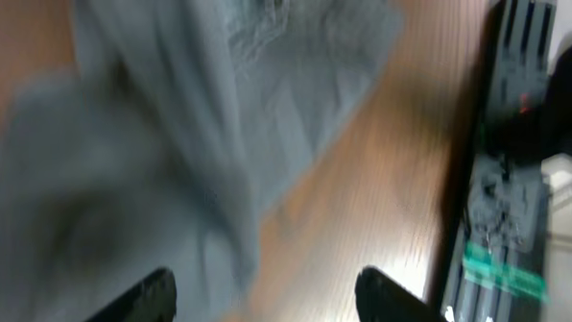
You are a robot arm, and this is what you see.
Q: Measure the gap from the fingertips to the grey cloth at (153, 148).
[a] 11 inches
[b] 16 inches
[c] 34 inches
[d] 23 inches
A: a
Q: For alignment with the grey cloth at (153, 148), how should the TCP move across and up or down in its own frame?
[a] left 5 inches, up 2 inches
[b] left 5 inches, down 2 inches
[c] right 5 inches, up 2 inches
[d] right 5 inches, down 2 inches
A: b
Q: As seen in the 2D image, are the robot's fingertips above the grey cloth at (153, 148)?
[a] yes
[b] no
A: b
